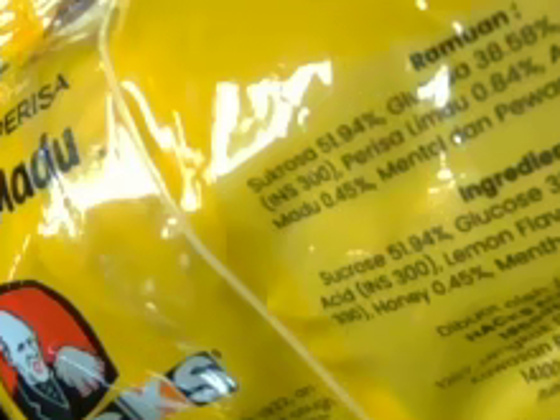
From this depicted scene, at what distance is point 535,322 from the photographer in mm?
68

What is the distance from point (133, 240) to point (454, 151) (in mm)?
31

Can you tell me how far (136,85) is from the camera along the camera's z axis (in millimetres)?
74

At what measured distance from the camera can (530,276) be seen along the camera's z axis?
0.066 metres

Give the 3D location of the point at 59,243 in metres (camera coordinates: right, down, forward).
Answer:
(-0.022, 0.003, 0.081)

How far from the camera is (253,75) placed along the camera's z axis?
0.068m

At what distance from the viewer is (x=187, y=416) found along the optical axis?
84 millimetres

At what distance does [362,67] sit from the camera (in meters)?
0.065

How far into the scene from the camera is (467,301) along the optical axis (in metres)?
0.068

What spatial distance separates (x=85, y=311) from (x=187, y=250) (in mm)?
14

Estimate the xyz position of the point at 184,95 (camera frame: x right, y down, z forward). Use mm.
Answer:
(-8, -10, 72)

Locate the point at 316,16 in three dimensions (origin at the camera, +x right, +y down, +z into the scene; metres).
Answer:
(0.003, -0.015, 0.066)

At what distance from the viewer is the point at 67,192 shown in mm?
79

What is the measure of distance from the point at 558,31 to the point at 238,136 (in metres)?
0.026

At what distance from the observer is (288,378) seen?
0.078 m

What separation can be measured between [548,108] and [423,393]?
0.027 m
